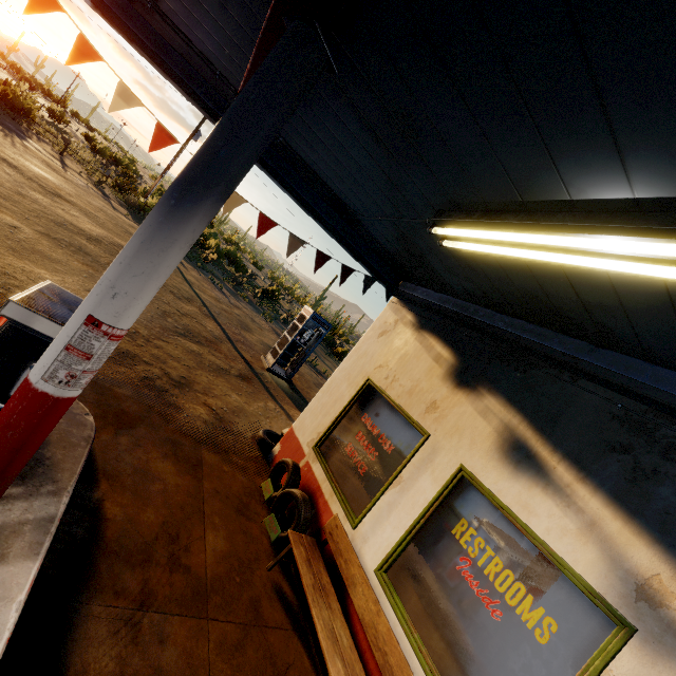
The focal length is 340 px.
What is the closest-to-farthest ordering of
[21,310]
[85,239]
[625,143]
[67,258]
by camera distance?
[625,143], [21,310], [67,258], [85,239]

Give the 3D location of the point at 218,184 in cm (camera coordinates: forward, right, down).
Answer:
(191, -68, -87)

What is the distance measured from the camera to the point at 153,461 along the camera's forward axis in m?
4.45

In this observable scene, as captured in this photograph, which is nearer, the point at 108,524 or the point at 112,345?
the point at 112,345

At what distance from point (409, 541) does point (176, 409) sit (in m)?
4.37

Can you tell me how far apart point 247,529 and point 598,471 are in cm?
407

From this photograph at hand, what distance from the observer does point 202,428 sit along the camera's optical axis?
5973 millimetres

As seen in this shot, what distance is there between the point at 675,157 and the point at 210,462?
5794 mm

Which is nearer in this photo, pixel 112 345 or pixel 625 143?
pixel 625 143

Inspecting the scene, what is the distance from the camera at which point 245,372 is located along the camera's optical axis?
10.3 metres

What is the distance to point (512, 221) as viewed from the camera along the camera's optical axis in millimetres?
2293

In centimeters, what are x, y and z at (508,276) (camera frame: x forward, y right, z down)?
(329, 166, -60)

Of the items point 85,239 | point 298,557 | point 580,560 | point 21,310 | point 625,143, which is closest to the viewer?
point 625,143

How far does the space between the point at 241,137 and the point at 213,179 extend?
27 centimetres

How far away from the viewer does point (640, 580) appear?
2410 millimetres

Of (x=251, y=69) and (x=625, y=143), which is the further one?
(x=251, y=69)

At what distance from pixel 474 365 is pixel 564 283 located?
1.84 metres

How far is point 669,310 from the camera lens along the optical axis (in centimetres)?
218

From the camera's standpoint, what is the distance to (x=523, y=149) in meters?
1.87

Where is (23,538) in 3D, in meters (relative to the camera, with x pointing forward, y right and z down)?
(2.53, -2.36, 1.50)

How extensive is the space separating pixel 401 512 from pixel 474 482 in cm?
97

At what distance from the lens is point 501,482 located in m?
3.41

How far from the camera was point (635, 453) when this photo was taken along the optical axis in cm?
280
